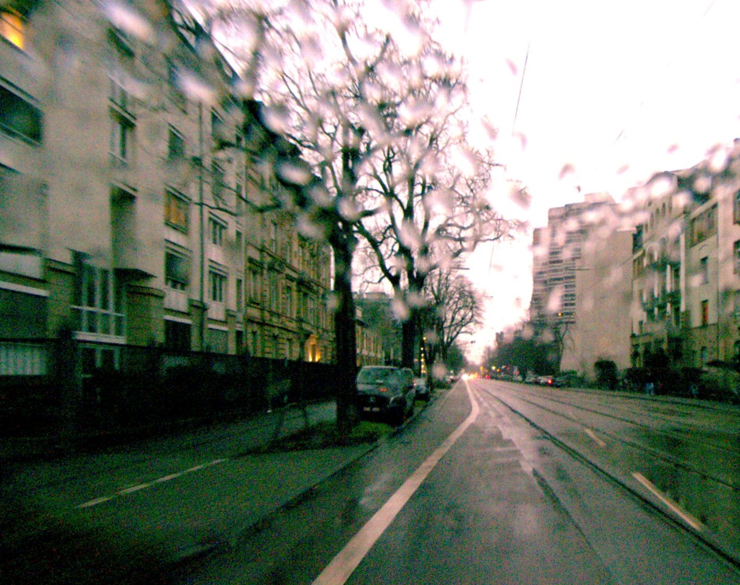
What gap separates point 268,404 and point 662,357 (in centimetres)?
2943

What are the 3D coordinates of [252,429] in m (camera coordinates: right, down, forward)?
(-3.09, 3.84, 14.88)

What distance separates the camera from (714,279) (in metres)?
34.0

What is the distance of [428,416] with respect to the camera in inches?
772

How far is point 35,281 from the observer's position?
18.8 m

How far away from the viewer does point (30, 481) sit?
8.55 m

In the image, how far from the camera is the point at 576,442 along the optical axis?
33.8 ft

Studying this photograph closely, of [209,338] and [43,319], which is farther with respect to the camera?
[209,338]

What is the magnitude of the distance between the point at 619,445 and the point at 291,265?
33185mm

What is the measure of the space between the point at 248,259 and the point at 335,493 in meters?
27.3

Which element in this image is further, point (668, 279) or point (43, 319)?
point (668, 279)

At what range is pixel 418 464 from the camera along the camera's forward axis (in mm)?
9206

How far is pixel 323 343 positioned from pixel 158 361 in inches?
1353

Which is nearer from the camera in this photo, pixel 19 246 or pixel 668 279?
pixel 19 246

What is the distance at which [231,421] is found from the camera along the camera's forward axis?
16.0 metres

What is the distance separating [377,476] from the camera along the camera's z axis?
8.31m

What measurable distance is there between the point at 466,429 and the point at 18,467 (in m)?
9.49

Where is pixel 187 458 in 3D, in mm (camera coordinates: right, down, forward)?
(-3302, 3179, 10375)

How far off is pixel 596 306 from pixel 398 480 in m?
72.7

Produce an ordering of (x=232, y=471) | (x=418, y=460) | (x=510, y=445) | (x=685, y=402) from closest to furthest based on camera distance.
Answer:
(x=232, y=471) → (x=418, y=460) → (x=510, y=445) → (x=685, y=402)

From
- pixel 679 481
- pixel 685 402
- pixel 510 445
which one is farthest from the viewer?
pixel 685 402

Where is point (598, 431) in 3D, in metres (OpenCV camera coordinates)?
(6.01, 3.61, 12.08)

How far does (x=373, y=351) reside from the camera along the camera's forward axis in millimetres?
71131
